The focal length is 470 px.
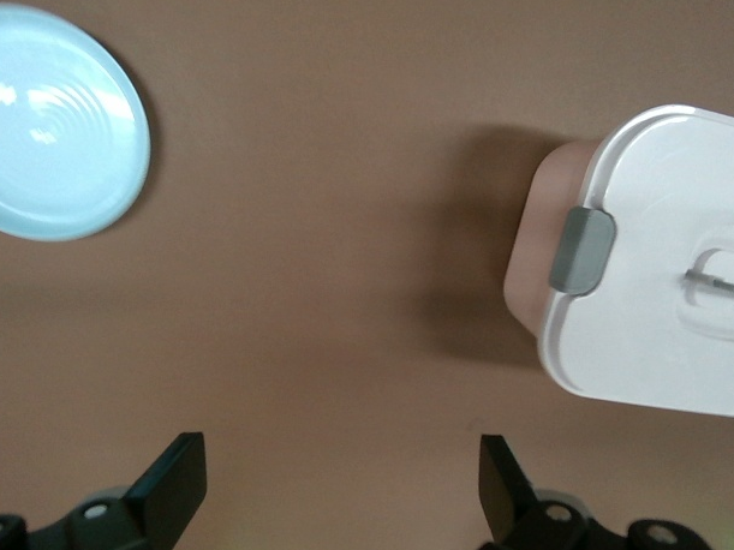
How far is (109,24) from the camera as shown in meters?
0.40

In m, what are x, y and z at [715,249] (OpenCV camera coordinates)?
(0.277, -0.020, 0.365)

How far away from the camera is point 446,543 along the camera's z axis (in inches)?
23.43

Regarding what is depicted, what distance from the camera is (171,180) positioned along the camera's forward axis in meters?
0.44

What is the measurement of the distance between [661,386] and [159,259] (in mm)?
472

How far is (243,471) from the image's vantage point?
524 mm

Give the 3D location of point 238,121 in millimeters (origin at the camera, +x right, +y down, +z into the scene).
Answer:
(-119, -141, 433)

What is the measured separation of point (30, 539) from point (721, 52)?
65.5 cm

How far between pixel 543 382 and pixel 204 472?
488 millimetres

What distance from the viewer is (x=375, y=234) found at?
479 millimetres

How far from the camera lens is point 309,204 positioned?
461mm

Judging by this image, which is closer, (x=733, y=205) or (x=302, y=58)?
(x=733, y=205)

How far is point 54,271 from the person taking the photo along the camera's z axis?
441mm

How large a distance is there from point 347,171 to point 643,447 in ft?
1.73

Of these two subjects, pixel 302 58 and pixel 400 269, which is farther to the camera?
pixel 400 269

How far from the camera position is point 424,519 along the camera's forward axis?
580mm

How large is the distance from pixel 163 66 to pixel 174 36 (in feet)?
0.09

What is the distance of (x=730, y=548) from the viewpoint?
0.68 metres

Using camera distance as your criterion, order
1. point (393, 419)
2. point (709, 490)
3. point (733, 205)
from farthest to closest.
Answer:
point (709, 490) → point (393, 419) → point (733, 205)

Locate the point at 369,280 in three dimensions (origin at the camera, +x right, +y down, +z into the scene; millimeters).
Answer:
(3, 6, 490)

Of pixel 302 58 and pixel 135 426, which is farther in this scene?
pixel 135 426

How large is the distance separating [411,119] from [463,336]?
240mm

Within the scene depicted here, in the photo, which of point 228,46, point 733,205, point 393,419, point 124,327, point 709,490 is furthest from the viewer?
point 709,490
